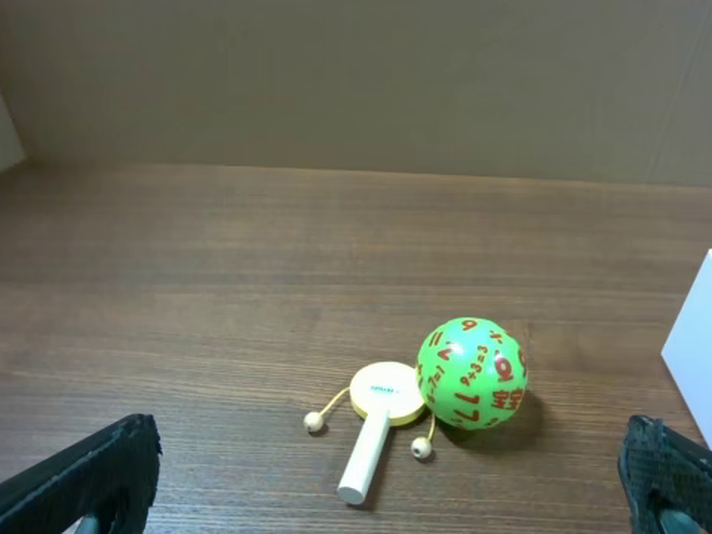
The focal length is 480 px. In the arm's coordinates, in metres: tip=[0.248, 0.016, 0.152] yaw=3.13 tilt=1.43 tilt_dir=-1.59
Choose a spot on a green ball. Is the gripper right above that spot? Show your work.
Green ball: at (472, 362)
Where the gripper would land: below the image
Error right in the image ≈ 0.048 m
Error up in the image ≈ 0.129 m
Image right, in the arm's axes = (cos(yaw), sin(yaw)) = (cos(3.13), sin(3.13)) = (-1.000, 0.012)
Image up, in the arm's axes = (-sin(yaw), cos(yaw)) = (-0.012, -1.000)
Move = error right * image right + error up * image up = 0.048 * (-1.000, 0.012) + 0.129 * (-0.012, -1.000) = (-0.050, -0.128) m
Target = tip + move = (0.248, 0.016) + (-0.050, -0.128) = (0.198, -0.112) m
Length of the move = sqrt((-0.050)^2 + (-0.128)^2) = 0.137 m
Lined up (within 0.02 m)? 0.137 >= 0.02, so no
